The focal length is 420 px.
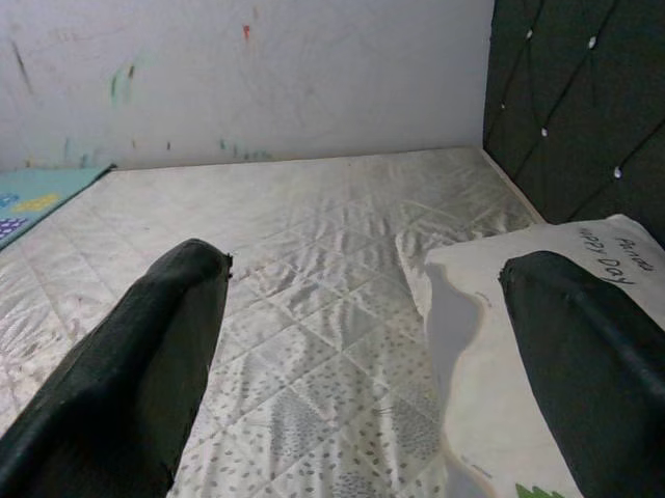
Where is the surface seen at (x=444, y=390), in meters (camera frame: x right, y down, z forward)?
(0.122, 0.158, 0.455)

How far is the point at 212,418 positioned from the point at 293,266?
0.358 m

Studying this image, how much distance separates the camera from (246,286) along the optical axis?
0.802 m

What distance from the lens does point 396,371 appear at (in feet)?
1.964

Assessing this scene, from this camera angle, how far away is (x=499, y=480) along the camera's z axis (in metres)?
0.338

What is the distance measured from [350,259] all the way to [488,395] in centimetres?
48.3

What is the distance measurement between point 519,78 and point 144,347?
3.715ft

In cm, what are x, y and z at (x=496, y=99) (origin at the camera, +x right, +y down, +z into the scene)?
(45.6, -40.0, 116.8)

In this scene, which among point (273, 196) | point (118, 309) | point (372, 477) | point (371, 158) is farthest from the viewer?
point (371, 158)

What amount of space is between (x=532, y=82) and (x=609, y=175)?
359 mm

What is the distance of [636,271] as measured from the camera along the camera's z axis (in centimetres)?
47.1

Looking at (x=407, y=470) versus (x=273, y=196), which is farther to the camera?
(x=273, y=196)

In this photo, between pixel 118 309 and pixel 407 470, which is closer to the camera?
pixel 118 309

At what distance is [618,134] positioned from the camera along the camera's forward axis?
64.9cm

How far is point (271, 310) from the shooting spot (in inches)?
28.95

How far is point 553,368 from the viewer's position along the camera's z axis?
0.275 feet

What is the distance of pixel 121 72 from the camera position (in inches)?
52.38

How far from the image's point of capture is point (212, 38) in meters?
1.265

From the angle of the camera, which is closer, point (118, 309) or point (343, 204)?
point (118, 309)

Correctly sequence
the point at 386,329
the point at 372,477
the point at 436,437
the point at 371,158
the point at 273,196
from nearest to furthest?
the point at 372,477 → the point at 436,437 → the point at 386,329 → the point at 273,196 → the point at 371,158

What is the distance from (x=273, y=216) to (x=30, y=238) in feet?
2.017

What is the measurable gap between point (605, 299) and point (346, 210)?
97.4cm

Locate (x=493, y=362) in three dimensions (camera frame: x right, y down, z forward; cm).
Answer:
(16.0, 11.8, 41.8)
